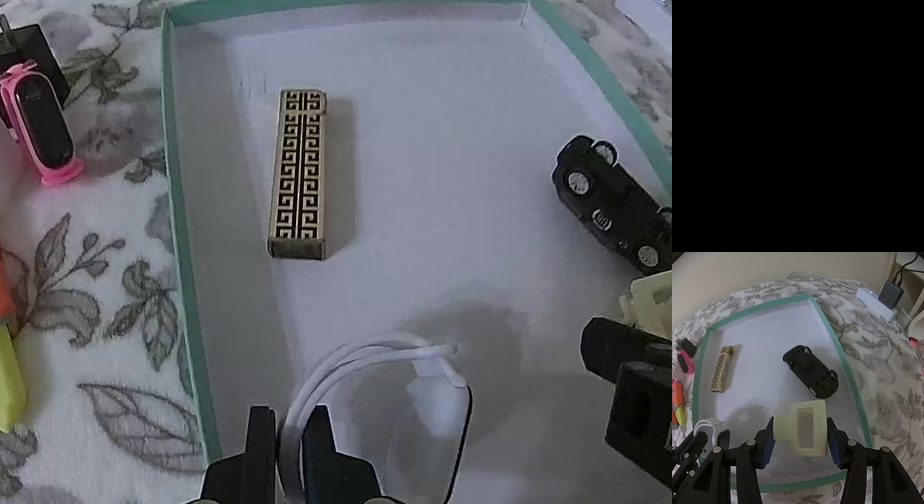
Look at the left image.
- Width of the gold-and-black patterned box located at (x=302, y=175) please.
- 2.0 cm
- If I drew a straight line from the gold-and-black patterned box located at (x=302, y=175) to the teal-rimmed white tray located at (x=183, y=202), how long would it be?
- 4.8 cm
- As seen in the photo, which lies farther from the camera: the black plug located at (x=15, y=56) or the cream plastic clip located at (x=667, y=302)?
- The black plug
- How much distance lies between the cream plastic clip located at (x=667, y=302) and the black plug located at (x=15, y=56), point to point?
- 30.7 cm
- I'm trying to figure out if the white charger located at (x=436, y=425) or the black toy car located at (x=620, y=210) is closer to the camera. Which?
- The white charger
